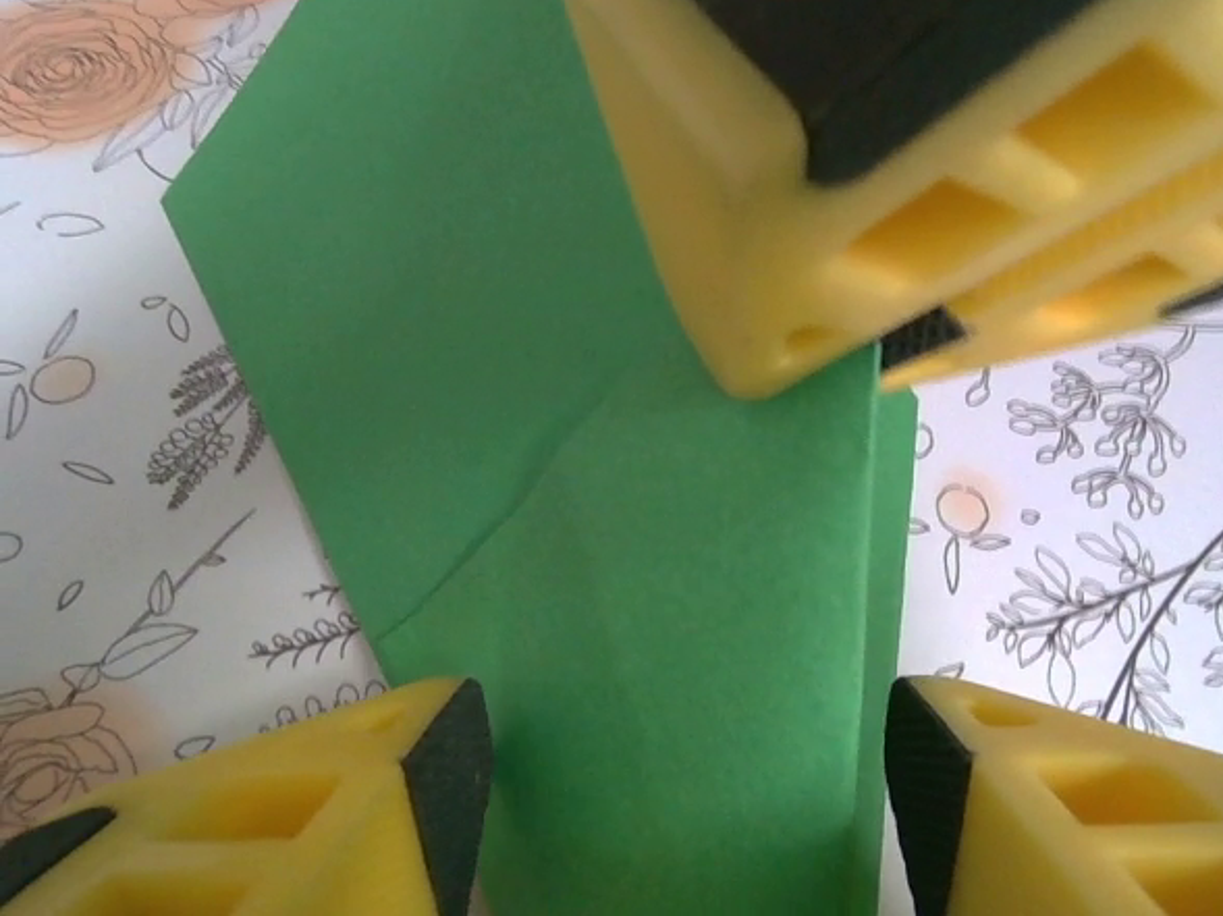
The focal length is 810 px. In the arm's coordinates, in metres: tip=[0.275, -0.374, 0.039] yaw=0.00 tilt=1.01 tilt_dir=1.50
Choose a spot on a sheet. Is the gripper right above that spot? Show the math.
Sheet: pixel (623, 541)
Going straight down, the gripper lands at: (687, 714)
Offset right in the picture ≈ -0.008 m
Offset up in the picture ≈ 0.014 m
Picture right, in the arm's axes = (cos(yaw), sin(yaw)) = (cos(0.00), sin(0.00)) = (1.000, 0.000)
Picture up, in the arm's axes = (-sin(yaw), cos(yaw)) = (0.000, 1.000)
Move = offset right × picture right + offset up × picture up = -0.008 × (1.000, 0.000) + 0.014 × (0.000, 1.000) = (-0.008, 0.014) m
Goal = tip + move = (0.275, -0.374) + (-0.008, 0.014) = (0.267, -0.360) m
Distance to move = √((-0.008)² + 0.014²) = 0.016 m
Lined up (within 0.02 m)? 0.016 < 0.02, so yes
